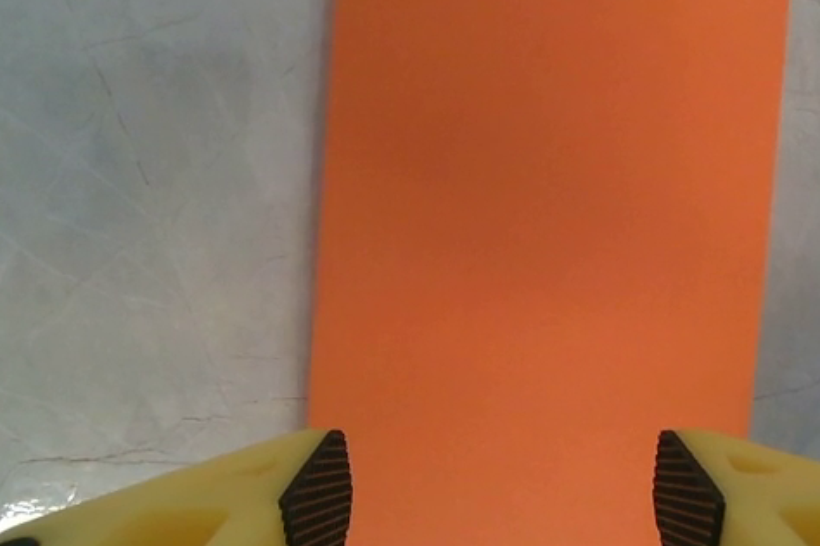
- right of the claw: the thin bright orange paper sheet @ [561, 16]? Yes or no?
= Yes
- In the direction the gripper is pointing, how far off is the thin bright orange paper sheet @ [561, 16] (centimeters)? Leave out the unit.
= 9.1
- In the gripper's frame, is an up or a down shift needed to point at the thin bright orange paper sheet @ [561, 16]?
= up
